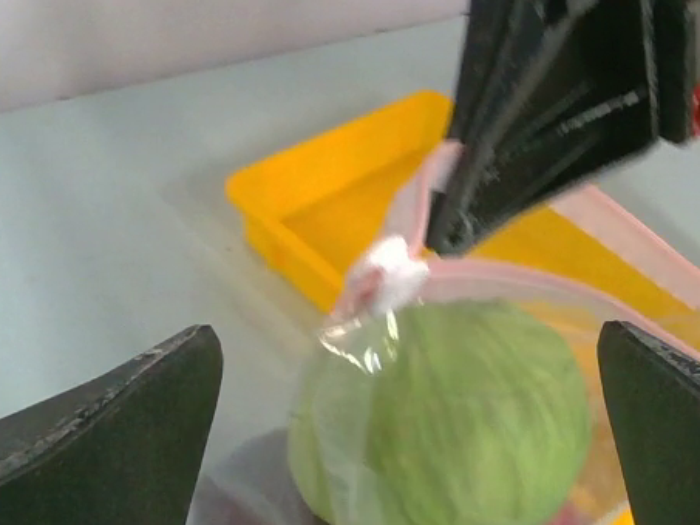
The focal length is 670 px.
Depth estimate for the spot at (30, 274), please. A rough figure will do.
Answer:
51 cm.
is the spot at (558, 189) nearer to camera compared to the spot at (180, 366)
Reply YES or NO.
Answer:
NO.
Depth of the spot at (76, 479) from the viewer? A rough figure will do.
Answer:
9 cm.
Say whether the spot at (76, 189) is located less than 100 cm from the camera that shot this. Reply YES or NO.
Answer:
YES.
